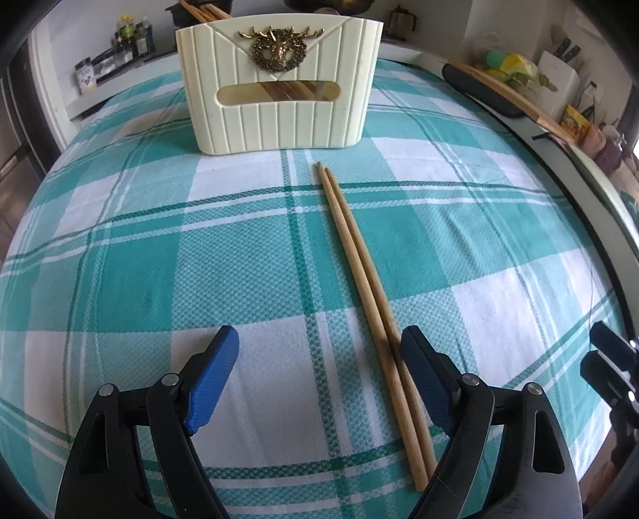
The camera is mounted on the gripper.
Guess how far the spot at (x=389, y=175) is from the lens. about 19.7 cm
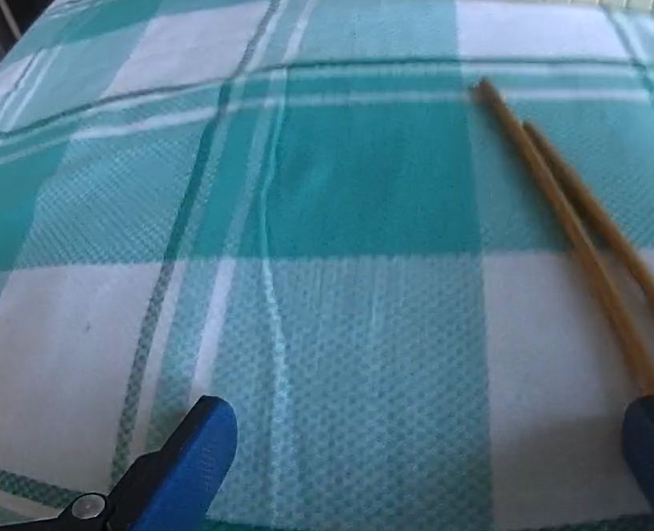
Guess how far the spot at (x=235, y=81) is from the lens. about 20.5 cm
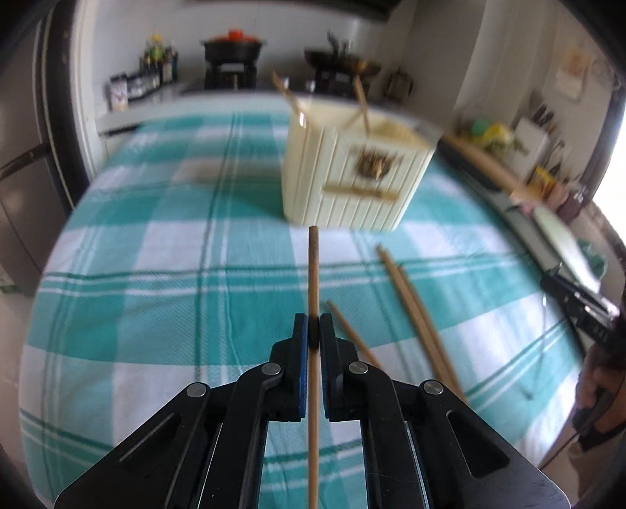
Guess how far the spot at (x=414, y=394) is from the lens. about 6.3 cm
